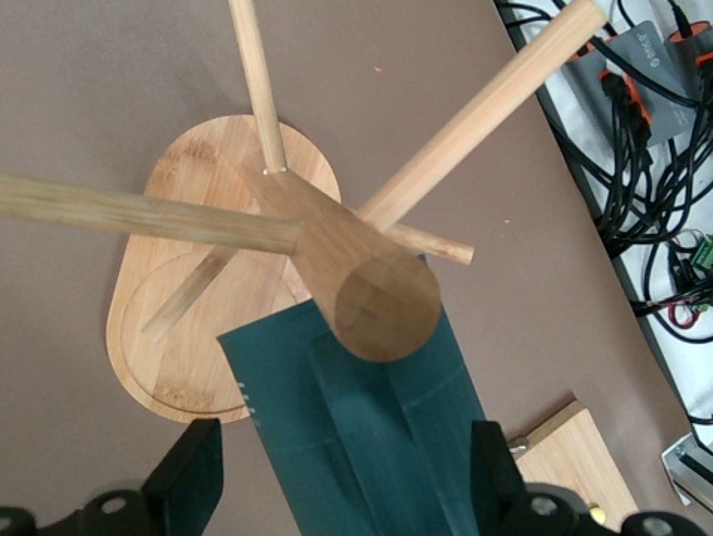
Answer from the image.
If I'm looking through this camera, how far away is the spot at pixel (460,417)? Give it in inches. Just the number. 6.4
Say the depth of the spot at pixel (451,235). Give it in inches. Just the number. 17.4
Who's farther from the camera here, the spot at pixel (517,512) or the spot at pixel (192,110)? spot at pixel (192,110)
